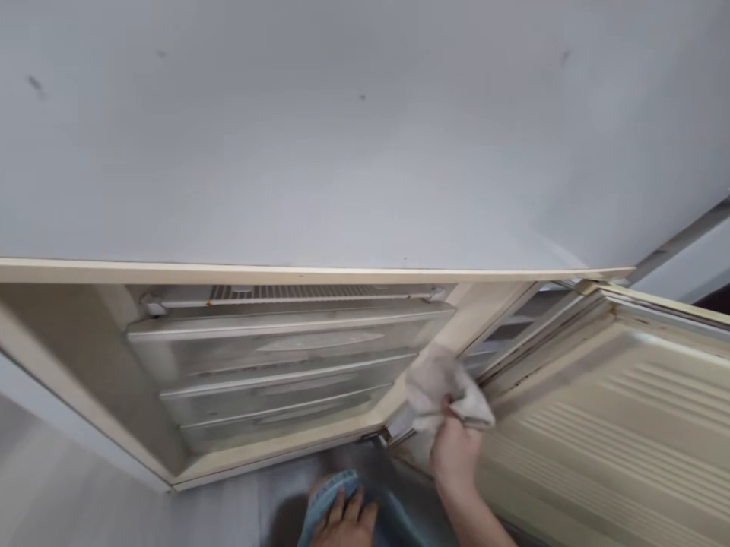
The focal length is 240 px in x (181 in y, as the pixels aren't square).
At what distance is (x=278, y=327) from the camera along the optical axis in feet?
0.830

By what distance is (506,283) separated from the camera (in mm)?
315

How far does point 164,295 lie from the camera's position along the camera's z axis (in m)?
0.241

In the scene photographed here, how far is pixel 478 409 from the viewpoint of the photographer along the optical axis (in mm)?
290

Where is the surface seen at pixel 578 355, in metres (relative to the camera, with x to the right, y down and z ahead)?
(0.230, 0.118, 0.270)

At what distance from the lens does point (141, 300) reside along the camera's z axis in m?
0.216

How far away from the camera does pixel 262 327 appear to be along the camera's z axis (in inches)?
9.69

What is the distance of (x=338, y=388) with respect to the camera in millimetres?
446

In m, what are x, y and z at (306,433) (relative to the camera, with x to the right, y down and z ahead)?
(-0.139, 0.505, 0.547)

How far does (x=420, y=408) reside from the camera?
364 millimetres

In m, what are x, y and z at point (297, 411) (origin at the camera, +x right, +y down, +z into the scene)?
(-0.131, 0.352, 0.443)

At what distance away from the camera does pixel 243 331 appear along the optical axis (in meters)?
0.236

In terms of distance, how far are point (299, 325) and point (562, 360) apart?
304 millimetres
